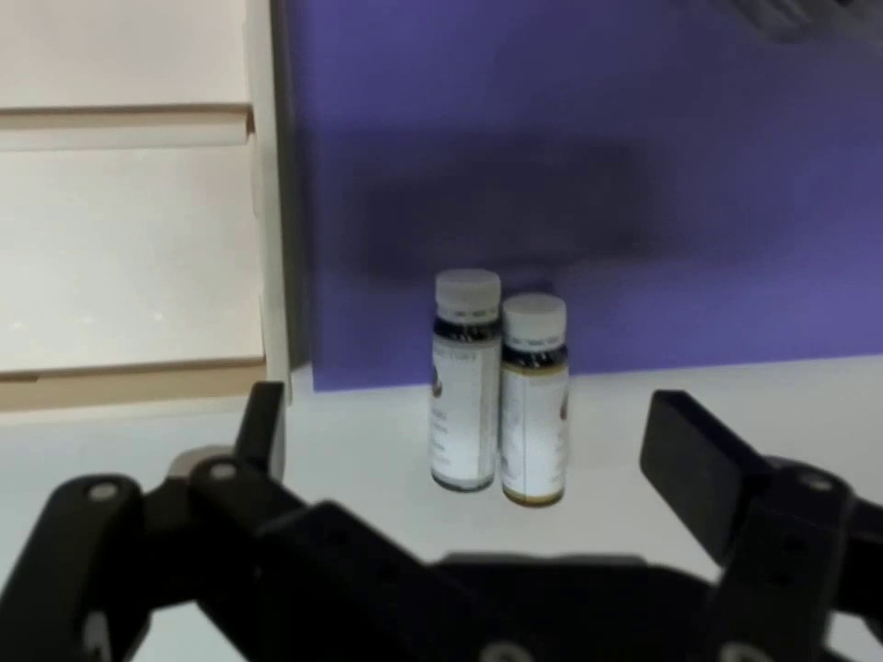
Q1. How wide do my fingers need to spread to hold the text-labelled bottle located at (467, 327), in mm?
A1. 24 mm

